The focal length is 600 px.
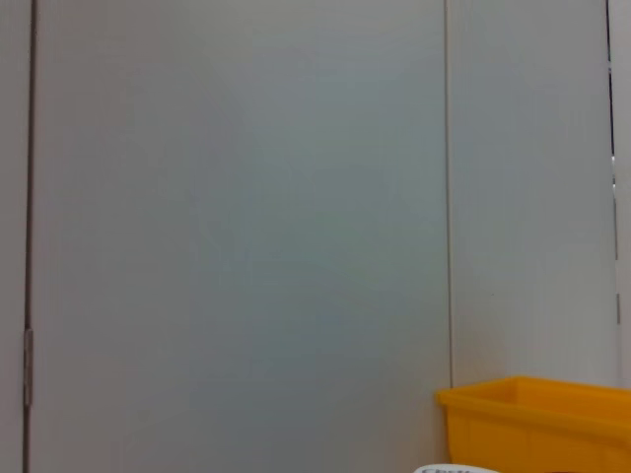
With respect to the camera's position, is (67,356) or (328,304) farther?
(328,304)

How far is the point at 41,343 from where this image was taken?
0.36 metres

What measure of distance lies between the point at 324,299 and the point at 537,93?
43.5 centimetres

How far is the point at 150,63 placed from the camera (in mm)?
414

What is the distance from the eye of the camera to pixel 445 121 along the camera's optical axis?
62.5cm

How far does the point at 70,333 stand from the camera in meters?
0.37

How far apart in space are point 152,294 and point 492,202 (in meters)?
0.42

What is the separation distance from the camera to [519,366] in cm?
69.1

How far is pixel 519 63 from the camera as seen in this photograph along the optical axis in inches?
28.59

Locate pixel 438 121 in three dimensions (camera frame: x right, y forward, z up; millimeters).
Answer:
(132, 617, 120)

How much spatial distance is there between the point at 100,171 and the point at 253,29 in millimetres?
173

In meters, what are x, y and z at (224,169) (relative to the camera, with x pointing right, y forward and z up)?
(-0.063, 0.448, 0.051)

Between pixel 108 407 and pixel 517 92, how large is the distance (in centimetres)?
57.6

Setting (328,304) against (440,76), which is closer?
(328,304)

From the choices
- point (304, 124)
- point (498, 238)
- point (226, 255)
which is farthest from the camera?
point (498, 238)

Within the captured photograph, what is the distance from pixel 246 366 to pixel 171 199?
0.449ft

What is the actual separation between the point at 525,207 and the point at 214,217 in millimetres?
431

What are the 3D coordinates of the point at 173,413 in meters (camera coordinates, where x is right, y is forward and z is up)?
(-0.093, 0.413, -0.119)

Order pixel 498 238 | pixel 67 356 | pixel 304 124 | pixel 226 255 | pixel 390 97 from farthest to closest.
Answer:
pixel 498 238 → pixel 390 97 → pixel 304 124 → pixel 226 255 → pixel 67 356

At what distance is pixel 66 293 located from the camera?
1.219 feet

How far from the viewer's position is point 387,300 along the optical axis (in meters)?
0.55

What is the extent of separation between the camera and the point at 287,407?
0.47m

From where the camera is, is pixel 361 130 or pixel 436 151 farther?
pixel 436 151
